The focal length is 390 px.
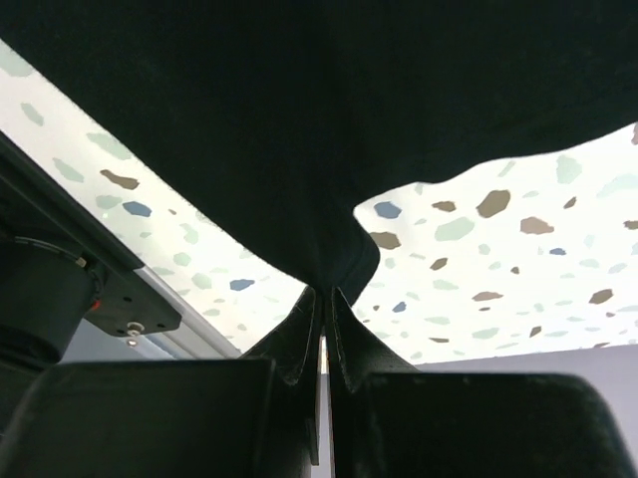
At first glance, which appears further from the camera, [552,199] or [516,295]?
[516,295]

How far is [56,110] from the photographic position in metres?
0.180

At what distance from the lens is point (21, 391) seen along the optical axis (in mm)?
176

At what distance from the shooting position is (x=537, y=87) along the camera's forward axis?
163 mm

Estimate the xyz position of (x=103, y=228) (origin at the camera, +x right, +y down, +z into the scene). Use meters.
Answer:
(-0.139, -0.010, 0.242)

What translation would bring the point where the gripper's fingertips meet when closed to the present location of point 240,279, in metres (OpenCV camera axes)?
(-0.060, 0.006, 0.130)

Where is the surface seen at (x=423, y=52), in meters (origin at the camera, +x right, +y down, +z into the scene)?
(0.038, -0.076, 0.154)

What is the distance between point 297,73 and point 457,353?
0.287 metres

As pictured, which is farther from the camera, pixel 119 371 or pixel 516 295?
pixel 516 295

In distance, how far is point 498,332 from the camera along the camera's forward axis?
0.323 metres

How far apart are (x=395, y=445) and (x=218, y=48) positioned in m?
0.155

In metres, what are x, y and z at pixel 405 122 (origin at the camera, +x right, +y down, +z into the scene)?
(0.036, -0.056, 0.178)

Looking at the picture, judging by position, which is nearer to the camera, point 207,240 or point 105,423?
point 105,423

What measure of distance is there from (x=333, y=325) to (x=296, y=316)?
0.013 metres

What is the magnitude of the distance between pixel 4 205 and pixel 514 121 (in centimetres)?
26.7

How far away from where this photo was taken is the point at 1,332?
0.198 metres

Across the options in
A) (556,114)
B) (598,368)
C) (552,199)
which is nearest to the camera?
(556,114)

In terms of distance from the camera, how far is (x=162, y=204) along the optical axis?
0.225m

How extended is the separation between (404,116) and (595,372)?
0.325 meters

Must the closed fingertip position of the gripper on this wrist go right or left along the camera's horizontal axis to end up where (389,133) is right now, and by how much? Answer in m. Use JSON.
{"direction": "right", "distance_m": 0.031}

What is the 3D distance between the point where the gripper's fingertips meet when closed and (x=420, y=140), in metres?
0.088

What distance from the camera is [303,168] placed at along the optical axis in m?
0.187

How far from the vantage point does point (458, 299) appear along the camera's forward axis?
0.287 meters

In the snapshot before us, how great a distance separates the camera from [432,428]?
31 millimetres

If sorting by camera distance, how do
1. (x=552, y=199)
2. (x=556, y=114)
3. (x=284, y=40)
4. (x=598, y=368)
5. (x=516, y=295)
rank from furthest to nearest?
1. (x=598, y=368)
2. (x=516, y=295)
3. (x=552, y=199)
4. (x=556, y=114)
5. (x=284, y=40)

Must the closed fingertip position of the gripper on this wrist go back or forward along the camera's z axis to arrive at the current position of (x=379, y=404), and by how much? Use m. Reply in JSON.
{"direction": "back", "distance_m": 0.117}

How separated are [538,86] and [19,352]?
0.285 m
